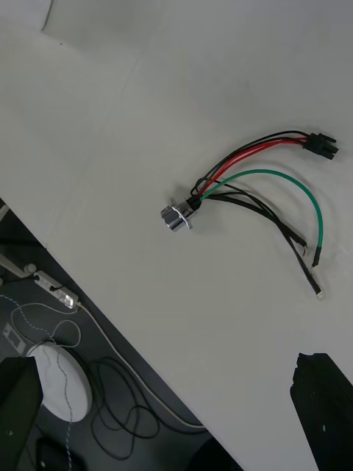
Relative to the camera, the small black plug at pixel (320,144) sits at a depth of 9.4 inches.
Measured along its longest side, the small black plug at pixel (320,144) is about 1.0 inches.
Side to side, the width of the small black plug at pixel (320,144) is about 0.6 inches.
